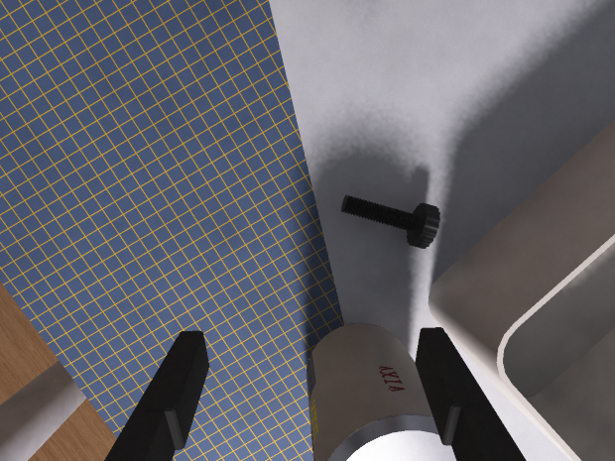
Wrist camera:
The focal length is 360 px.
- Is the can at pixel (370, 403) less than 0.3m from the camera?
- yes
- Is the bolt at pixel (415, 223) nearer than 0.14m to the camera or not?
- no
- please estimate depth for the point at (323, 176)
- ~0.242m
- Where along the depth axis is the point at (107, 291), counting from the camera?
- ~0.247m
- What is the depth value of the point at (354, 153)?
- ~0.241m
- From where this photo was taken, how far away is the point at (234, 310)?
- ~0.253m
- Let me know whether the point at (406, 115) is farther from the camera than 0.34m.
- no
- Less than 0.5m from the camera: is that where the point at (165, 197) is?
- yes
